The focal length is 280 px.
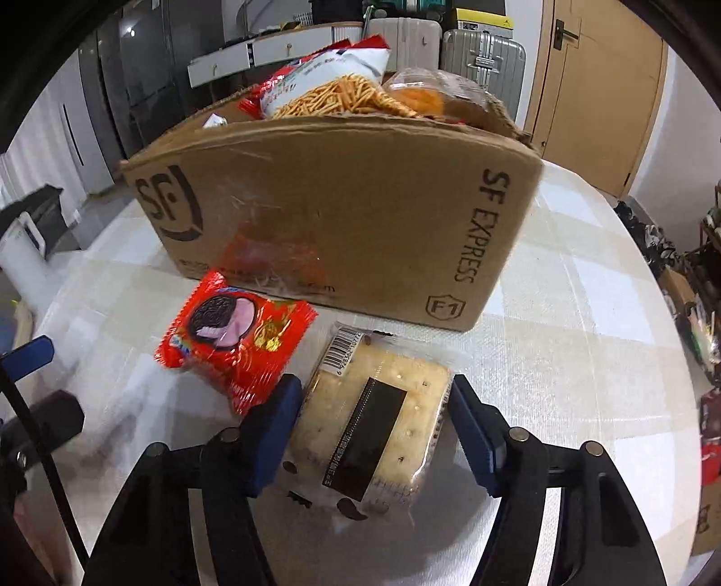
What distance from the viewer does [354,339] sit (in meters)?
0.126

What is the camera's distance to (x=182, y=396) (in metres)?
0.131

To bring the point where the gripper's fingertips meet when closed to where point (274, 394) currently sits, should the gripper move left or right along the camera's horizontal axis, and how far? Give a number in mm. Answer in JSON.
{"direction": "left", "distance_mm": 37}

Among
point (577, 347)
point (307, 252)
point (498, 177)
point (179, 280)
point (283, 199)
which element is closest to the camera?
point (498, 177)

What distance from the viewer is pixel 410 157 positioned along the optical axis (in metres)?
0.072

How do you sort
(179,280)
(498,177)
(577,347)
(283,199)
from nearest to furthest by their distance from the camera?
(498,177) < (283,199) < (577,347) < (179,280)

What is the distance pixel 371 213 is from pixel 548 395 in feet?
0.440

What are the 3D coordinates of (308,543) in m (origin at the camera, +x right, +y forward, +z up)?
(-0.028, 0.088, -0.101)

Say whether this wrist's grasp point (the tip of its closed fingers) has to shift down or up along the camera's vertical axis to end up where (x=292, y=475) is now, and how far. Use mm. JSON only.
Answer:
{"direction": "down", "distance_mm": 33}

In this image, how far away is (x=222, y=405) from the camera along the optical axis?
5.04 inches

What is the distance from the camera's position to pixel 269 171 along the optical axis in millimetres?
85

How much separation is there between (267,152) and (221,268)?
0.096 meters

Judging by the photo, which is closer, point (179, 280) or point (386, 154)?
point (386, 154)

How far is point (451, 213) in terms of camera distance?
87mm

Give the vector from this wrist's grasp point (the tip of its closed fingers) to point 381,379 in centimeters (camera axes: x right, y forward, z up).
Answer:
(0.3, -1.8, 0.9)

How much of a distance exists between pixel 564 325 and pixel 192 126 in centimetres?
29.0

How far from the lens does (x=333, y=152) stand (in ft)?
0.245

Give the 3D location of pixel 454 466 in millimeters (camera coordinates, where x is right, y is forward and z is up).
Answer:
(38, 110, -71)

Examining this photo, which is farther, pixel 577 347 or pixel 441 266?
pixel 577 347

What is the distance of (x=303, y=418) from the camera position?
0.105 metres

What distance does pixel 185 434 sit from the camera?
0.117 m

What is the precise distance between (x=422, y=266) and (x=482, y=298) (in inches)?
1.36

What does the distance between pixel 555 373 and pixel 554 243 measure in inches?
5.26

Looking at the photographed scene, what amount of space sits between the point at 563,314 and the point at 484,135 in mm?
150

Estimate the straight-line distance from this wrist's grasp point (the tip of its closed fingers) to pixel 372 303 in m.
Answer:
0.045

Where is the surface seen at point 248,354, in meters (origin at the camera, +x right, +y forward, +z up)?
(-0.055, 0.114, -0.019)

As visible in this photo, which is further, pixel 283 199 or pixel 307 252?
pixel 307 252
